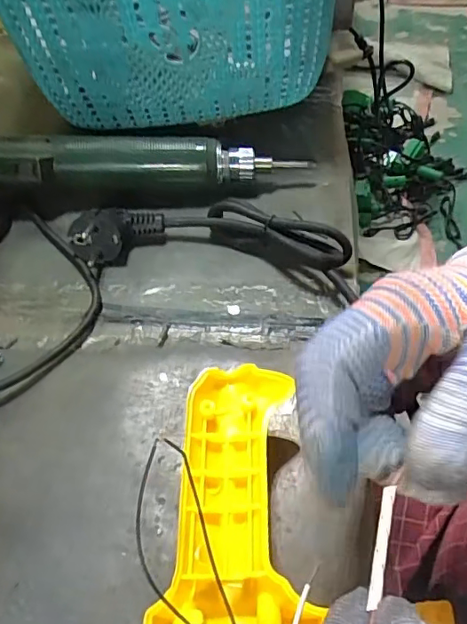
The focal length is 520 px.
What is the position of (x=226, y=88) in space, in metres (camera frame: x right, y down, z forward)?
(-0.005, -0.183, 0.421)

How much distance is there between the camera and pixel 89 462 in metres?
0.271

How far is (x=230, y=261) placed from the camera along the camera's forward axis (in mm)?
365

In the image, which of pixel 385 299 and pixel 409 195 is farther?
pixel 409 195

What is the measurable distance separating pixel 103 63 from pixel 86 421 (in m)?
0.274

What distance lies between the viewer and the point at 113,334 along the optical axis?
12.86 inches

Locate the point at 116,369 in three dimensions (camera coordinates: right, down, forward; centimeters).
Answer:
(-6.7, 3.3, 31.1)

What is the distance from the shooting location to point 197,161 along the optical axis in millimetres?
385

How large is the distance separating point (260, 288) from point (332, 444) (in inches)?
7.74

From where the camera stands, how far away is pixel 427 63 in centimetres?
198.2

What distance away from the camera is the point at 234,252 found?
369 millimetres

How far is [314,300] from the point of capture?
1.104 feet

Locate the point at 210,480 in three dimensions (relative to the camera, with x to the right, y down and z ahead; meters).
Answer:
(-0.010, 0.077, 0.242)

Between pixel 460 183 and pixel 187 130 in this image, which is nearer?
pixel 187 130

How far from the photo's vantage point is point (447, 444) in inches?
6.10

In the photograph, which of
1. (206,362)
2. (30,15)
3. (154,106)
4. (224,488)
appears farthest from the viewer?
(154,106)

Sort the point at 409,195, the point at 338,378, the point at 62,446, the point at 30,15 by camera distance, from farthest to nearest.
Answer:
the point at 409,195, the point at 30,15, the point at 62,446, the point at 338,378

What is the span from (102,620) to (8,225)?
11.00 inches

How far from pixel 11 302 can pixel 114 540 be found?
0.570ft

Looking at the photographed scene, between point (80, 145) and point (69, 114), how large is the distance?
0.077 meters

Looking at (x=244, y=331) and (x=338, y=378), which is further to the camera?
(x=244, y=331)

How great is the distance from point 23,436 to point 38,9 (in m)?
0.291

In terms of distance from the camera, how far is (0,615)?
236 mm
